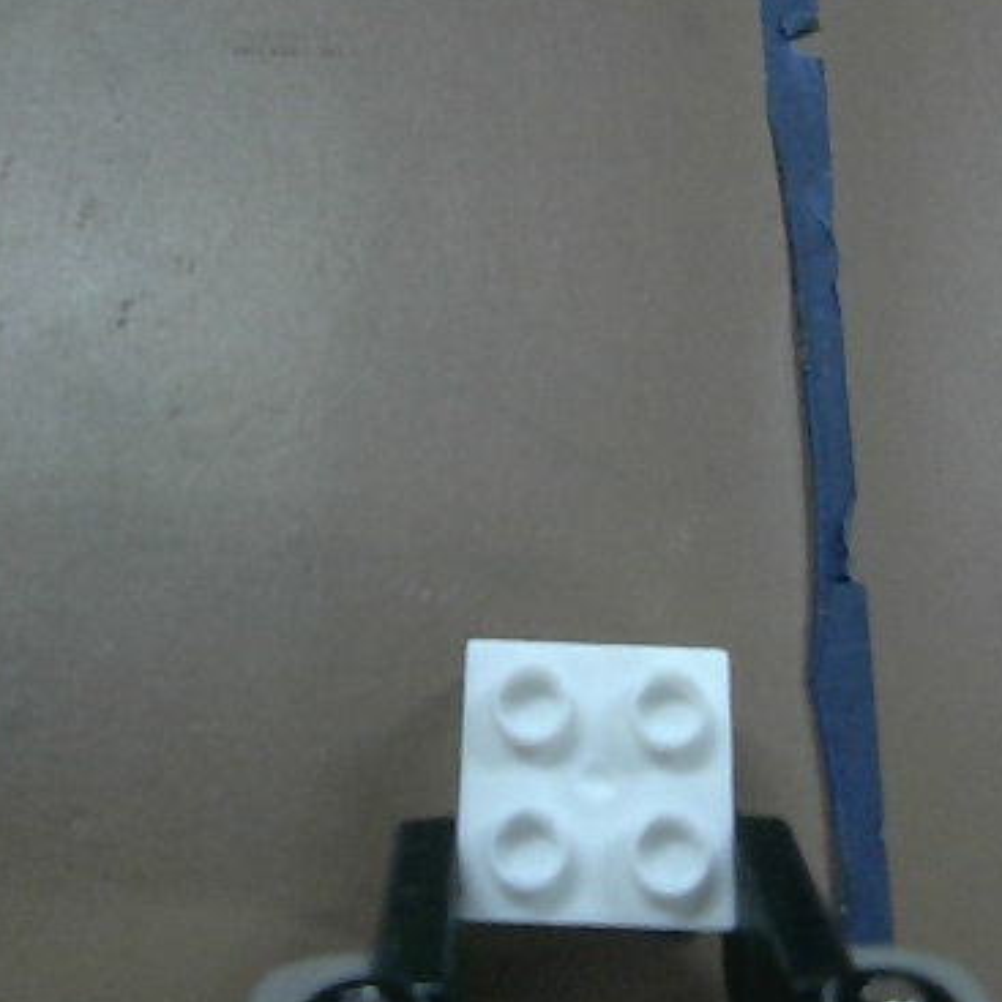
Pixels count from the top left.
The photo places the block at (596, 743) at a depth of 14.4 centimetres.
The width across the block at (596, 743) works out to 3.0 centimetres.
